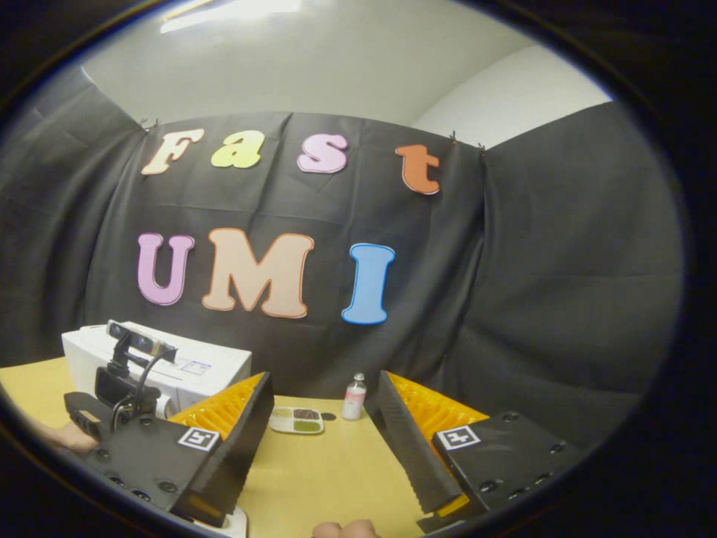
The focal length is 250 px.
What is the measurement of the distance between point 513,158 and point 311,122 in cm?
87.9

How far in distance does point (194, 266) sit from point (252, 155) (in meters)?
0.55

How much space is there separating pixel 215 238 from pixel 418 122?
1847 mm

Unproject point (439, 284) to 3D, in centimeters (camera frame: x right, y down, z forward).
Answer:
(30.0, 6.2, 84.8)

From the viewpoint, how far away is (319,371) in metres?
0.78

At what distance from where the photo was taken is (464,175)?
901mm

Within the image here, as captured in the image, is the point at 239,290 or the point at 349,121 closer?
the point at 239,290

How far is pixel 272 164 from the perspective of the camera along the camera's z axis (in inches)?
31.86

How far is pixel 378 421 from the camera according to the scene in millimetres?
789

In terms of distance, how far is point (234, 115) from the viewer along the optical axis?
0.78m

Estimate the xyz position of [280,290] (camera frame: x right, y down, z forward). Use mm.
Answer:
(-259, 81, 767)

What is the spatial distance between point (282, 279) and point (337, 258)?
20.1 centimetres

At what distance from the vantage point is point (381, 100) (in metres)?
1.44

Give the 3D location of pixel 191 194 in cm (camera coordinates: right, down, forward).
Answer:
(-63.2, -33.5, 72.0)

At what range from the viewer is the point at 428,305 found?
0.84m

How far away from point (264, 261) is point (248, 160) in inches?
18.97

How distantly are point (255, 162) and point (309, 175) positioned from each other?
9.21 inches

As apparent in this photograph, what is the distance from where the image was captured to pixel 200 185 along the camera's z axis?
2.400ft

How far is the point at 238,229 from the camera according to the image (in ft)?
2.48

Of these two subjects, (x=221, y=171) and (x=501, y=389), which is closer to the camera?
(x=501, y=389)
